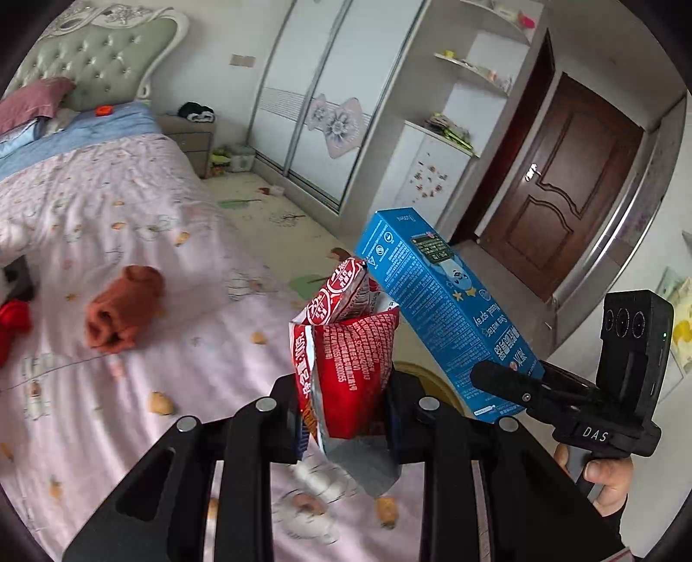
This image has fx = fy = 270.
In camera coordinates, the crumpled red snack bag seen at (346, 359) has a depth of 8.5 centimeters.
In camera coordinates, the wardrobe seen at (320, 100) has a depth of 129.7 centimeters.
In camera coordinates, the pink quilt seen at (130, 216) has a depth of 25.2 centimeters.
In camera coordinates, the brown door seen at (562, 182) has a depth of 160.5 centimeters.
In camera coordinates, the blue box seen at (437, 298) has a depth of 16.7 centimeters.
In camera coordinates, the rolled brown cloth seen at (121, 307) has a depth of 13.3 centimeters.
